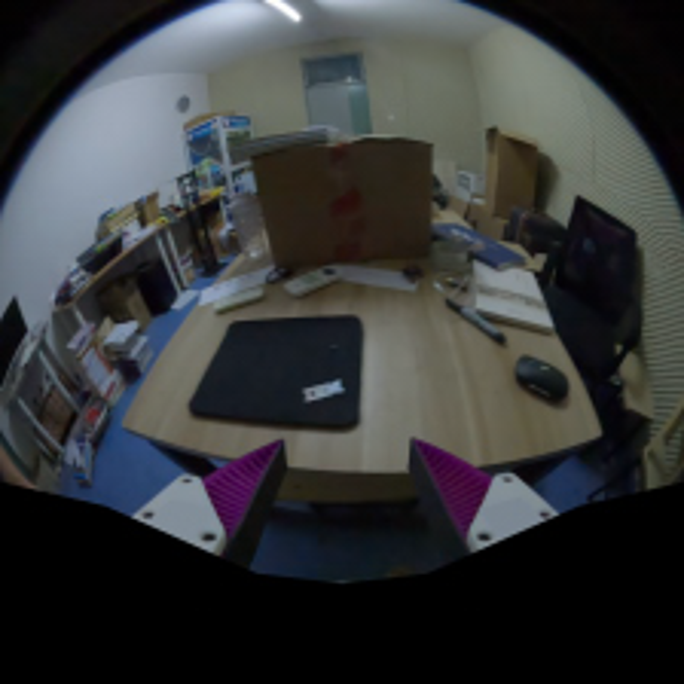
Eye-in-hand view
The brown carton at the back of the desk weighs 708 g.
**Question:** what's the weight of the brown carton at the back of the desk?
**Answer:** 708 g

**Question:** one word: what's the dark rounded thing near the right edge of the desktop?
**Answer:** Mouse

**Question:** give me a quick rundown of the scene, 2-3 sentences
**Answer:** Wide fisheye view of a cluttered office or lab with a light wood desk in the middle. A black pad with a small whitish item on it, a marker-like pen and papers are on the desk, with a big brown carton at the back. Shelves and clutter line the left wall, and two open gripper fingers with magenta ridged pads show at the bottom.

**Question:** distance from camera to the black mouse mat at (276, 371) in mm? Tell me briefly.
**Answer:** Its depth is about 399 millimeters.

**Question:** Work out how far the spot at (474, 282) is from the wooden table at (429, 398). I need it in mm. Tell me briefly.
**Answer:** Close to 320 millimeters.

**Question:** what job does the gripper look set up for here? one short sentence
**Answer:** It looks set to pick up or move small items on a desk, though nothing is held yet.

